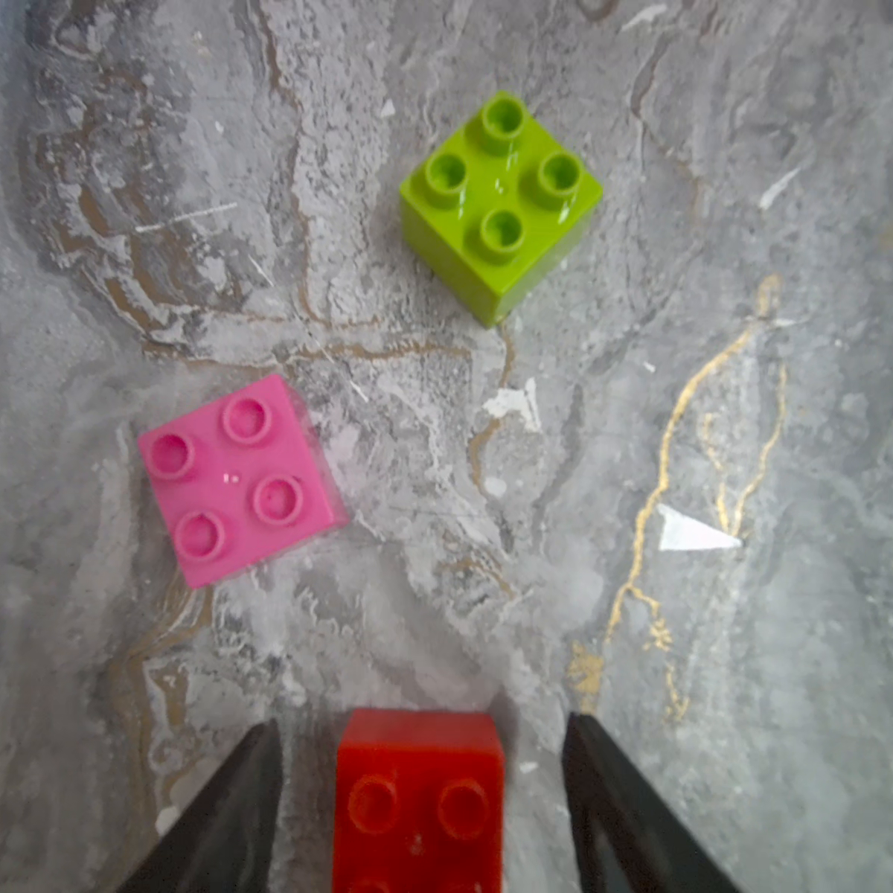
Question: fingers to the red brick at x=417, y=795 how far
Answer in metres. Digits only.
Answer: 0.008

